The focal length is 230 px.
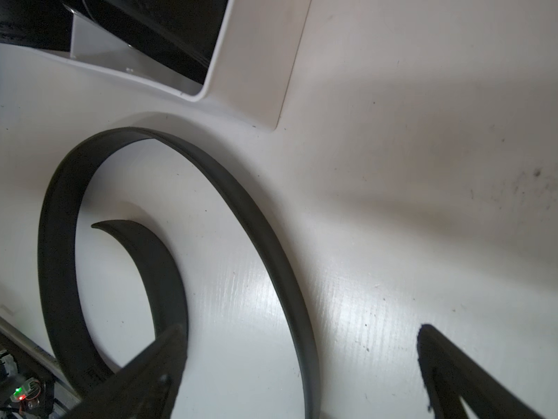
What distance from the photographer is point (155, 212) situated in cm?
25.2

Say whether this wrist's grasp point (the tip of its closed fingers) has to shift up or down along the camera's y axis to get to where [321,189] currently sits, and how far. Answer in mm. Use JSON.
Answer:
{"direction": "up", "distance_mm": 64}

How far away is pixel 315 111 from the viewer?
17.7 cm

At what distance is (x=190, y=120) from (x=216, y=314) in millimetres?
171

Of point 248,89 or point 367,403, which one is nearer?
point 248,89

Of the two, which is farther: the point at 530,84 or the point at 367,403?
the point at 367,403

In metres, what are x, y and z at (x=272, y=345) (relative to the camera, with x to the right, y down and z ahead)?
(-0.005, 0.108, 0.203)

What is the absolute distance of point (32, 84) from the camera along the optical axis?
33.5 centimetres

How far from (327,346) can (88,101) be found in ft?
1.16

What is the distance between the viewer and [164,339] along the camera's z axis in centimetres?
8.7

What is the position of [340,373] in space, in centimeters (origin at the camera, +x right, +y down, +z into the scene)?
(4.8, 11.8, 17.9)

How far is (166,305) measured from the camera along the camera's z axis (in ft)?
0.75

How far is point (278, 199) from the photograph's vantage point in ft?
0.63

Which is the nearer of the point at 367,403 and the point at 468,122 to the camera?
the point at 468,122

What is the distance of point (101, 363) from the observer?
30.3 centimetres

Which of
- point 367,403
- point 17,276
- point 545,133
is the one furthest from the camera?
point 17,276

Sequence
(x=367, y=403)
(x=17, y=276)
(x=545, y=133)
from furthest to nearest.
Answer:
(x=17, y=276) → (x=367, y=403) → (x=545, y=133)

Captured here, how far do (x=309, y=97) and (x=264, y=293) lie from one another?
153 millimetres

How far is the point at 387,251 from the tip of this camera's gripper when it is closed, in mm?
97

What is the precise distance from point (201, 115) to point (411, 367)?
253 millimetres

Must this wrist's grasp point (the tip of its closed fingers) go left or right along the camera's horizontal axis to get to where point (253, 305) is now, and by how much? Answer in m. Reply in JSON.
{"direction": "left", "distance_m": 0.029}

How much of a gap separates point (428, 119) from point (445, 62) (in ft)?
0.11

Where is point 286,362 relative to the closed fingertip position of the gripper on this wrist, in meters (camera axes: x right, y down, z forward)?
(-0.001, 0.069, 0.102)

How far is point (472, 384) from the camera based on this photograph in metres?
0.06

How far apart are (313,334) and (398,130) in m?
0.16

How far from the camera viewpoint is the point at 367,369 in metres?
0.17

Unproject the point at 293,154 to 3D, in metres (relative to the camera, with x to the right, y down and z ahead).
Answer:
(0.012, -0.041, 0.186)
